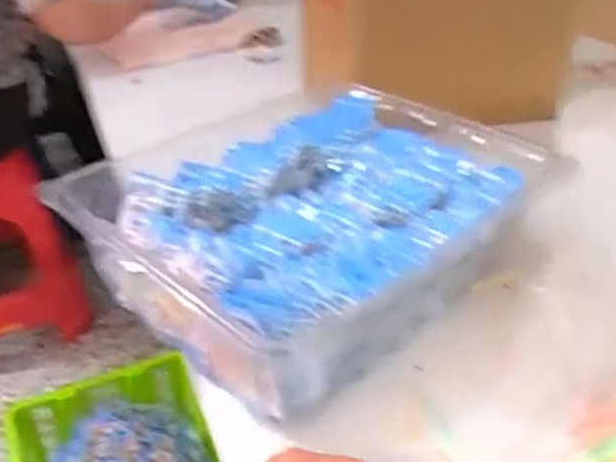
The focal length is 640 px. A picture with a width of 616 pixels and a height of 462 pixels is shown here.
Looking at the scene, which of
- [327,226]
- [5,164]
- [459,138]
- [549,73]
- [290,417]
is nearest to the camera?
[290,417]

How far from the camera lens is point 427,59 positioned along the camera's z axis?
1209mm

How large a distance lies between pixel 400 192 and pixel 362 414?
0.260 metres

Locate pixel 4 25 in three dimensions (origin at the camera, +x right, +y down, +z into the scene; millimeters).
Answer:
(-491, -333, 1025)

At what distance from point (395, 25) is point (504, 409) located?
28.02 inches

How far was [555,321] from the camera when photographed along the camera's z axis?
2.016 ft

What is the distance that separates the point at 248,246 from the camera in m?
0.599

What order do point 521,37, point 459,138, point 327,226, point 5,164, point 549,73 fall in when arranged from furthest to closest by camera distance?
point 549,73, point 521,37, point 5,164, point 459,138, point 327,226

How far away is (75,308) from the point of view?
138.7 cm

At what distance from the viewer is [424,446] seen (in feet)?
1.698

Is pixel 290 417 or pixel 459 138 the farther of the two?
pixel 459 138

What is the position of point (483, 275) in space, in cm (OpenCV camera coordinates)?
(19.2, 4.9, 69.6)

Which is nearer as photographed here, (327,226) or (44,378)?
(327,226)

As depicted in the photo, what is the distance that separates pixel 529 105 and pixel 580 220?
0.840m

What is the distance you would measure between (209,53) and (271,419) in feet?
2.941

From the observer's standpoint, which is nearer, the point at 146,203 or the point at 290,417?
the point at 290,417

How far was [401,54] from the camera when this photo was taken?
1160 mm

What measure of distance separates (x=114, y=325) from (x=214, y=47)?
2.167 ft

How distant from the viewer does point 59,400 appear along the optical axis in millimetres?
1176

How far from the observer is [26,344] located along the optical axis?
4.578 feet

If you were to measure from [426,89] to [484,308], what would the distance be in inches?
29.74

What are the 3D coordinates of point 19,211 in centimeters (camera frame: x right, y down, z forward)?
(-53.6, -3.7, 118.0)

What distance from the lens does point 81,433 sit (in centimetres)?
114.5
